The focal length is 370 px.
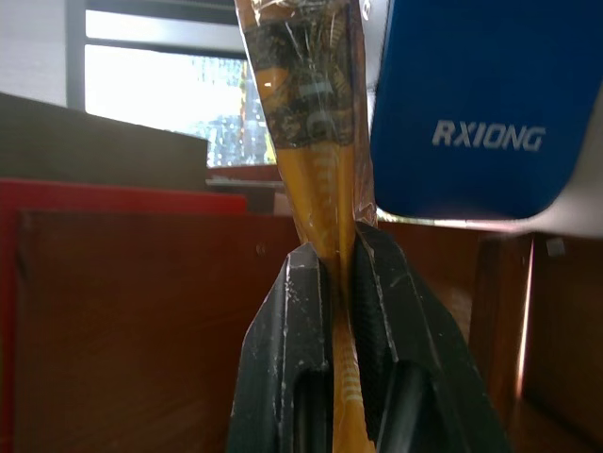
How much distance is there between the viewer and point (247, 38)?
0.08 meters

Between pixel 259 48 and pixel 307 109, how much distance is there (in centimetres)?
1.7

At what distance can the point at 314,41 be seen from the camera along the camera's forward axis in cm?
7.8

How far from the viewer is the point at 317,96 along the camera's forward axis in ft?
0.26

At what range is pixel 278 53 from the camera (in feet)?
0.26

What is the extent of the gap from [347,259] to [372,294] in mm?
13

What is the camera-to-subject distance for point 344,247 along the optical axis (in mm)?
82

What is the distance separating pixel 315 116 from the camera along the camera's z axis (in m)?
0.08

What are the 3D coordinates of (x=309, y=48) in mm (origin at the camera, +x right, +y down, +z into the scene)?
(2, -38, 79)

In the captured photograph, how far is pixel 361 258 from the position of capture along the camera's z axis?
3.14 inches

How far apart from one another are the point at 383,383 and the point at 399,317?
0.01 m

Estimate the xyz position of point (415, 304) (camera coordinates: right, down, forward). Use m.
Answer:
(0.020, 0.014, 0.066)

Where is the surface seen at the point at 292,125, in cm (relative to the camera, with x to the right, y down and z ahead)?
(-0.2, -2.2, 8.0)

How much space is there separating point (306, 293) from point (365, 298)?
1.2cm

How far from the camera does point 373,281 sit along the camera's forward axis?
0.236ft

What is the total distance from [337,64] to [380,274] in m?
0.04

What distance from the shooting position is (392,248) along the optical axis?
79 millimetres
